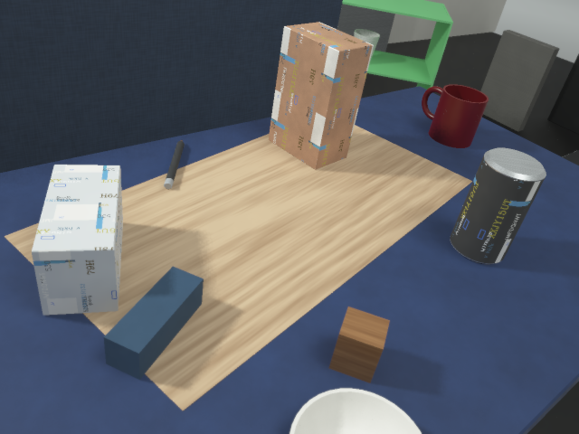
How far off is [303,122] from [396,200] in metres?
0.164

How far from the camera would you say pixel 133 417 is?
1.268ft

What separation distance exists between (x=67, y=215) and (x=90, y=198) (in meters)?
0.031

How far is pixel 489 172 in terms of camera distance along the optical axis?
549 millimetres

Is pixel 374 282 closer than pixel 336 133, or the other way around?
pixel 374 282

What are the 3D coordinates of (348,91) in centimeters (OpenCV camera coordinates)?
(7.8, -16.4, 68.1)

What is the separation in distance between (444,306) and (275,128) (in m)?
0.358

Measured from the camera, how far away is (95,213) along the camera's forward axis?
45.6 centimetres

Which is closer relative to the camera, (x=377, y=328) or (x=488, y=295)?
(x=377, y=328)

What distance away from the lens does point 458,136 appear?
0.836 meters

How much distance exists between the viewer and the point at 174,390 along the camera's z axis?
40.9 cm

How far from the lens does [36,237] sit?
42.1cm

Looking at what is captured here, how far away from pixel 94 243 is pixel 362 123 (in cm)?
55.9

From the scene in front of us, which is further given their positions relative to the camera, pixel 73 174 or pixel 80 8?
pixel 80 8

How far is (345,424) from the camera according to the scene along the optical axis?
40.0 cm

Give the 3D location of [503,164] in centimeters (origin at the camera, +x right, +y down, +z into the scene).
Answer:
(22.5, -5.6, 54.6)

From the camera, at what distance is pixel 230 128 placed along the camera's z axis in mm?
786
